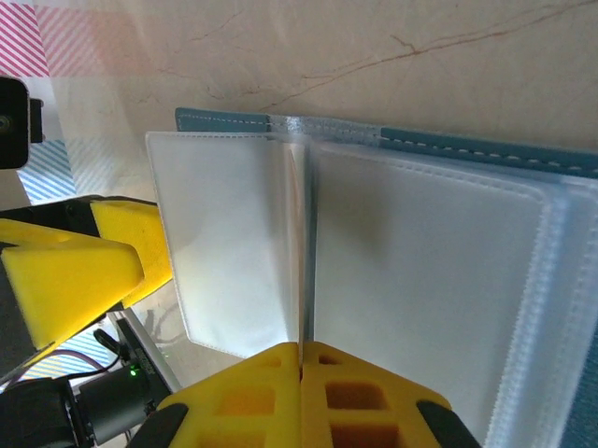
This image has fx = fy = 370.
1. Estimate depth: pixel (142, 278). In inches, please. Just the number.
5.3
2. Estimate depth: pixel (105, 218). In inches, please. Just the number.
7.1
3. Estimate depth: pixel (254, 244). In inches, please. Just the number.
5.1
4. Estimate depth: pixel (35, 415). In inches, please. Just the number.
12.6
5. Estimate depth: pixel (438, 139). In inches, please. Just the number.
3.0
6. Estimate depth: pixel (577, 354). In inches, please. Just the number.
2.4
